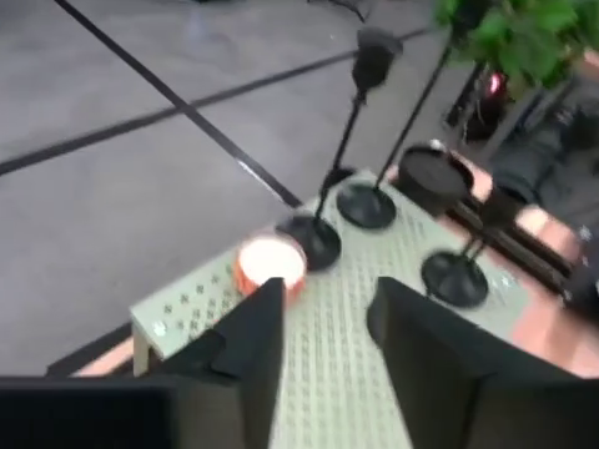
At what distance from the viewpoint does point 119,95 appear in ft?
7.565

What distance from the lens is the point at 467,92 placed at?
109.31 inches

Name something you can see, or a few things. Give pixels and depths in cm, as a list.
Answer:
- candle (267, 261): 34.8 cm
- holders (312, 237): 39.1 cm

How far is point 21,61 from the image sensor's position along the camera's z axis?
2.332 meters

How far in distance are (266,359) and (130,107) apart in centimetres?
245.5

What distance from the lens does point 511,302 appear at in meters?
0.426

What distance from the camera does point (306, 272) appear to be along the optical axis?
386mm

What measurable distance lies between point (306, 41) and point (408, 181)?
3.078 m

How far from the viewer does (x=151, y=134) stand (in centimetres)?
210.5

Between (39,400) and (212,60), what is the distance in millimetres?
3066

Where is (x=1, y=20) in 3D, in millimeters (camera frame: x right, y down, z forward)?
(-1938, -1329, 2596)

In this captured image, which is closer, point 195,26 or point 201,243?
point 201,243

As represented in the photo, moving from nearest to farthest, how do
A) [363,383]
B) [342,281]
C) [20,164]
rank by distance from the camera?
[363,383] → [342,281] → [20,164]

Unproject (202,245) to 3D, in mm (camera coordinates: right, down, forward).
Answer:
(-397, 85, 1656)

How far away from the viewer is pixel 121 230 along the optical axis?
1621 millimetres

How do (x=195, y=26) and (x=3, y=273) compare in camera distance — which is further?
(x=195, y=26)

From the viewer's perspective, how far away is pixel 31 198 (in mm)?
1643

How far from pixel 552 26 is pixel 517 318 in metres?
0.293
